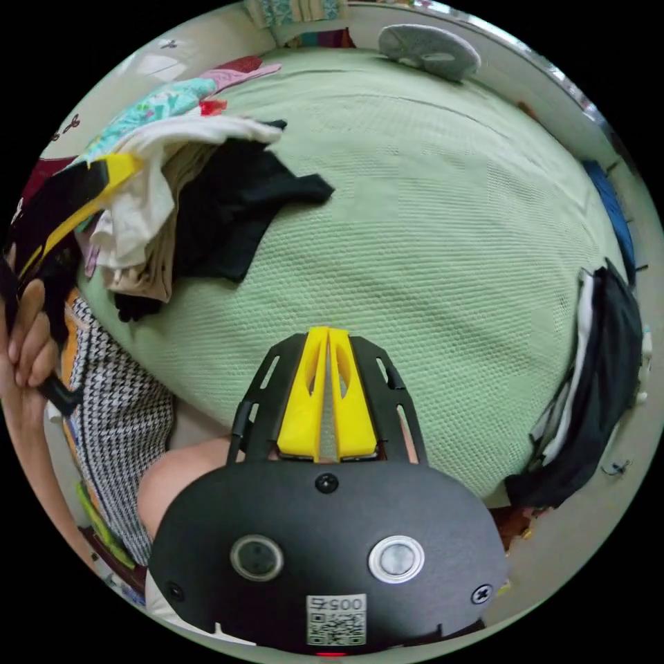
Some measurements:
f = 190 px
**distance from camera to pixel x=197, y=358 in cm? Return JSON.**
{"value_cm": 21.5}

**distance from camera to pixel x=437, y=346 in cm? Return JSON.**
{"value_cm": 18.5}

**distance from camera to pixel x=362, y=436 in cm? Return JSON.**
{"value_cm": 6.3}

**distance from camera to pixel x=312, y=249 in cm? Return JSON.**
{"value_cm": 19.6}

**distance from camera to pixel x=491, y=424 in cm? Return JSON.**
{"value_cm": 17.3}

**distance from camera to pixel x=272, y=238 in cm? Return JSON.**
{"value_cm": 20.1}

